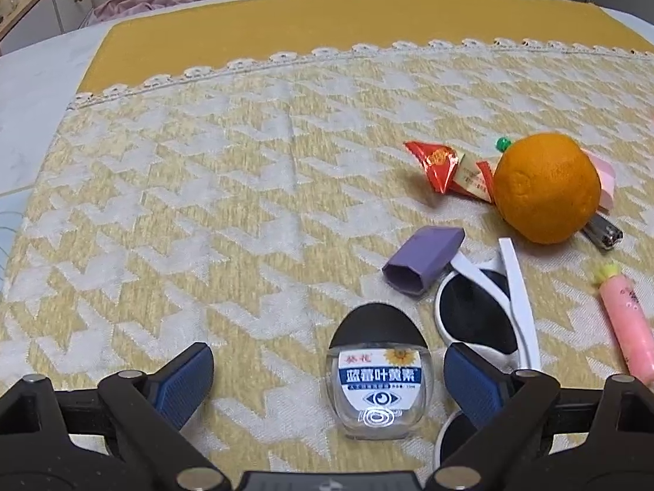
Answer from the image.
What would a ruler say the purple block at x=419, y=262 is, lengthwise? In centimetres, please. Probably 3.7 cm.
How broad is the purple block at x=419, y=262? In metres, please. My estimate is 0.020 m.
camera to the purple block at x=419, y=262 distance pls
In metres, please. 0.178 m.
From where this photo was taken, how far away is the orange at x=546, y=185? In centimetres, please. The camera is 17.4 cm from the orange at x=546, y=185.
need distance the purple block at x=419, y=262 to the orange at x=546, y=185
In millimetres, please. Looks like 67 mm.
